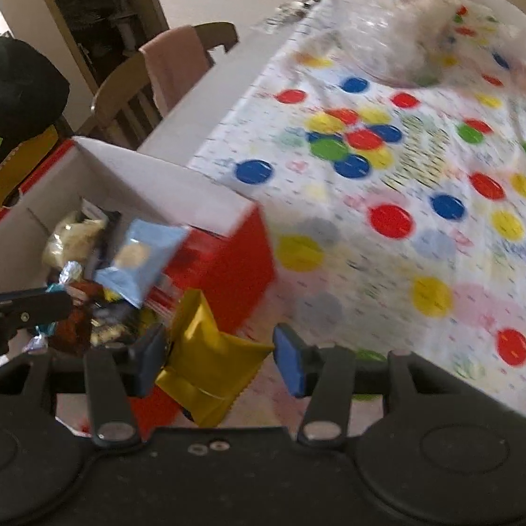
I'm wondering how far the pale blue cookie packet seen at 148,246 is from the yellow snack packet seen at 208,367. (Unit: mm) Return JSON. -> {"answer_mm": 199}
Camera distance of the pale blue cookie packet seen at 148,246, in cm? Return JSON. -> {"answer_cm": 31.8}
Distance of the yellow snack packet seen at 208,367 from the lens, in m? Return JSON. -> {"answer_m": 0.136}
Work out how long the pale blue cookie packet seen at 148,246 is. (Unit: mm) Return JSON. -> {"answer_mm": 78}
